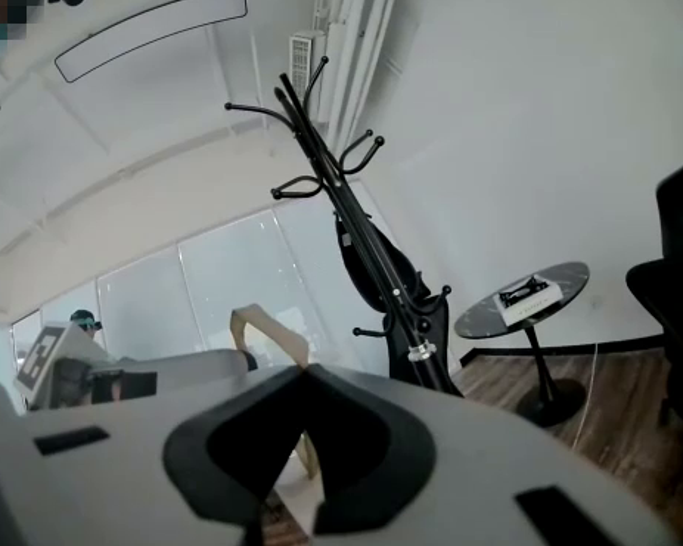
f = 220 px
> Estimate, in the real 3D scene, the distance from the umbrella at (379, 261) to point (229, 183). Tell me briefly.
Taking depth into account, the umbrella at (379, 261) and point (229, 183) are 2.34 metres apart.
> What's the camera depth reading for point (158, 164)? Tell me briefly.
From the viewpoint of this photo, point (158, 164) is 1.97 metres away.
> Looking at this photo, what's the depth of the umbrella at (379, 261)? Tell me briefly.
The umbrella at (379, 261) lies at roughly 0.43 metres from the camera.
